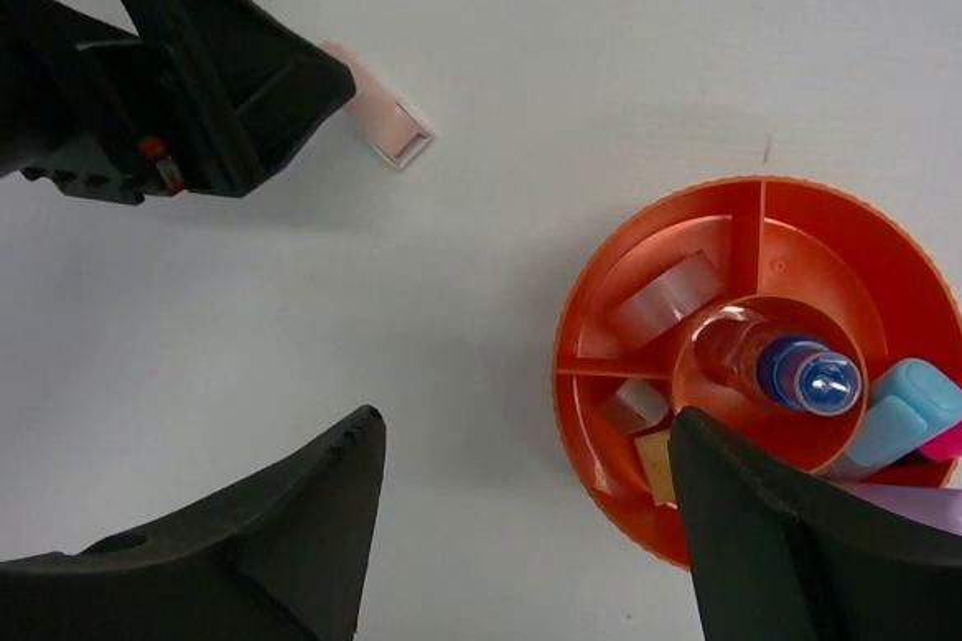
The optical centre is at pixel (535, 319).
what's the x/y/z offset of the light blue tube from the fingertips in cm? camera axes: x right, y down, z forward [11.2, 0.3, 4.2]
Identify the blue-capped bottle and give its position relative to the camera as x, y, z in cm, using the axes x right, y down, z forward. [7.2, 1.5, 17.0]
